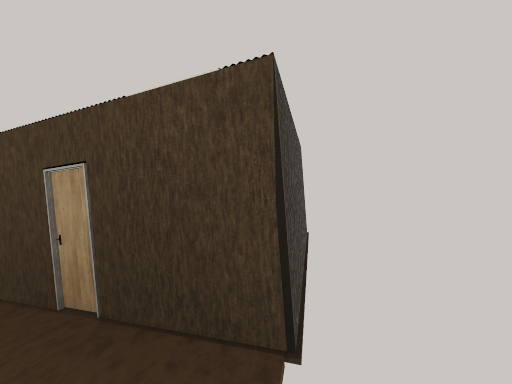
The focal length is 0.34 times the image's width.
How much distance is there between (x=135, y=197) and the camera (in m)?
2.163

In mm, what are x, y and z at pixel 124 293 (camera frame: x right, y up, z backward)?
(-1620, -1251, -2280)

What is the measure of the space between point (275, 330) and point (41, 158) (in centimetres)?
380.2

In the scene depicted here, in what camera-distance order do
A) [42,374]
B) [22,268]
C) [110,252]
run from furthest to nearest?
[22,268] > [110,252] > [42,374]

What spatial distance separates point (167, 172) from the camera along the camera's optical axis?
2017 mm

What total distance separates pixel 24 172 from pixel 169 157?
2640 mm

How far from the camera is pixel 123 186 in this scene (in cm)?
221.0

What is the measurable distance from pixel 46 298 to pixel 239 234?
10.835ft

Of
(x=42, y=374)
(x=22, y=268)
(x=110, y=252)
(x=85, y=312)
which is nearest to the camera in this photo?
(x=42, y=374)

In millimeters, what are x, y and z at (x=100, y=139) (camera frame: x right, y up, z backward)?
(-1921, 649, -2286)

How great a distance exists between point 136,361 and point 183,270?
851 mm

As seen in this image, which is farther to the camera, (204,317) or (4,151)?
(4,151)

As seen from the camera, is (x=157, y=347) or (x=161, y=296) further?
(x=161, y=296)

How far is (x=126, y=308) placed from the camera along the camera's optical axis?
89.81 inches

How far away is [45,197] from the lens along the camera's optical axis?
2.647 m

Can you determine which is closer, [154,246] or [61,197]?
[154,246]

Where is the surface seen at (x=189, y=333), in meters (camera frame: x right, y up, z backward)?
(-0.727, -1.548, -2.024)

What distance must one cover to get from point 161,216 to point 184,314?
1106 millimetres

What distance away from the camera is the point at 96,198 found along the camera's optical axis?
235.0 cm

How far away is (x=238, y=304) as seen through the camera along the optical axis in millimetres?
1838

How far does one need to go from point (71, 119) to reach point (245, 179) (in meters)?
2.546

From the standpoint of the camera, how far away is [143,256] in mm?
2167

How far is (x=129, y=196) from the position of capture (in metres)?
2.189
